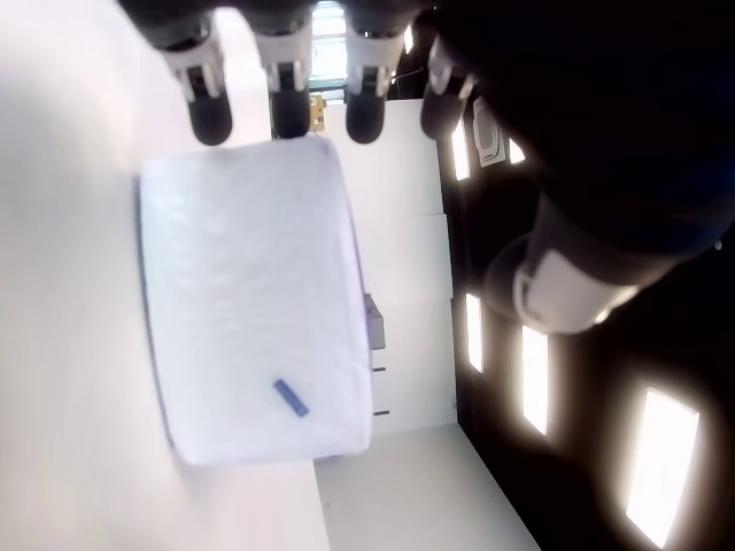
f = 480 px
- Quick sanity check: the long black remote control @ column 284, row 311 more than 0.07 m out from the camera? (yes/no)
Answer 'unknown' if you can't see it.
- unknown
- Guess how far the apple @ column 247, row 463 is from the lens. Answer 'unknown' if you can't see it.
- unknown
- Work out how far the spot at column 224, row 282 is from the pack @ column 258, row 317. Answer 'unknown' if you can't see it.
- 0.015 m.
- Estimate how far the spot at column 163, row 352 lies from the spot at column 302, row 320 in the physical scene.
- 0.046 m.
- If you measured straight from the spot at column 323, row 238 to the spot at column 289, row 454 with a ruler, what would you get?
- 0.070 m.
